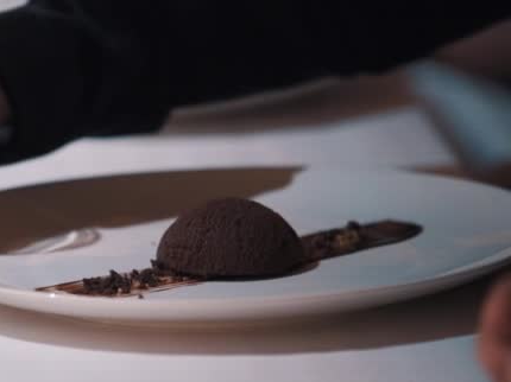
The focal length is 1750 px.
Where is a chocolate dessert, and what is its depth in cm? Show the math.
Pixel: (237, 248)
Edges: (40, 287), (418, 227)
Apparent size = √((418 − 40)² + (287 − 227)²) = 383 px
Actual size ≈ 17.4 cm
Distance from the camera = focal length × actual size ÷ apparent size = 1750 × 17.4 ÷ 383 = 79.5 cm
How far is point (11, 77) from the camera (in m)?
0.965
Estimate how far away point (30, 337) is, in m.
0.753
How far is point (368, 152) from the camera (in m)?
1.147
